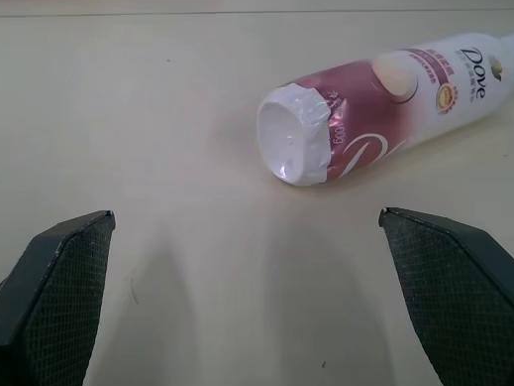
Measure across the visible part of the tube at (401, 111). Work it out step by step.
Physical span ≈ 3.9 cm
Edge pixels: (382, 54), (413, 146)
Span in pixels = sqrt((413 - 382)^2 + (146 - 54)^2) = 97 px
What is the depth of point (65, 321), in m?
0.07
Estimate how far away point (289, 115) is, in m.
0.14
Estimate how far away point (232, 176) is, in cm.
15.8
